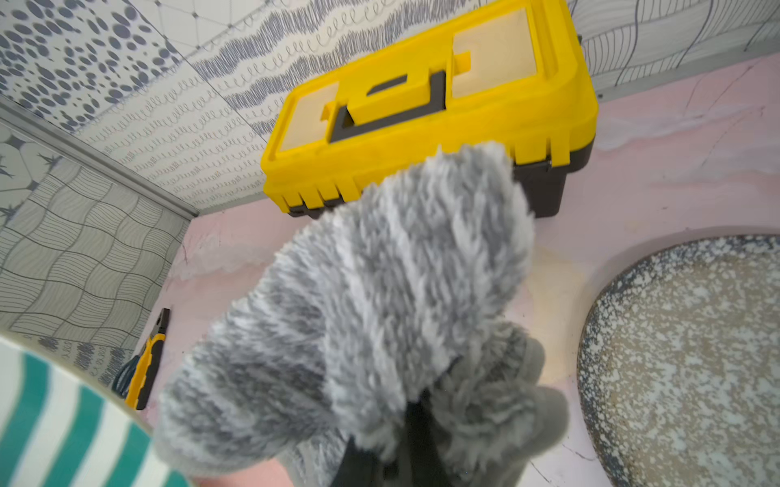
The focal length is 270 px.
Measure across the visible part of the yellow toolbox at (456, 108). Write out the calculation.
Physical size ≈ 35.2 cm
Endpoints: (282, 109), (597, 108)
Size in the image = √((597 - 282)² + (109 - 108)²) = 315 px
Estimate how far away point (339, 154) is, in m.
0.285
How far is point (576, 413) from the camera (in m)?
0.250
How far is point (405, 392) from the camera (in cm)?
7.5
